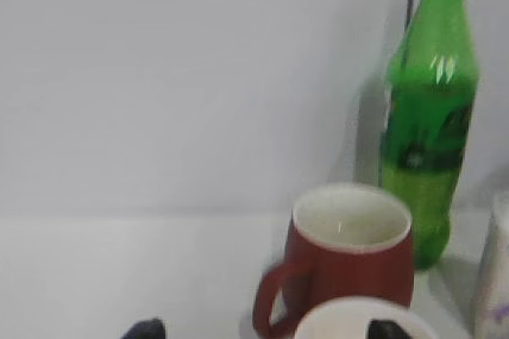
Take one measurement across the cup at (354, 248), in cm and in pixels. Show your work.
Real size ≈ 9.6 cm
Opposite edges: (269, 270), (410, 234)
Size in the image = √((410 − 269)² + (270 − 234)²) = 146 px
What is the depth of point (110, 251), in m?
0.524
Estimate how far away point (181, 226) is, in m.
0.558
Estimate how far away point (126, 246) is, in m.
0.530
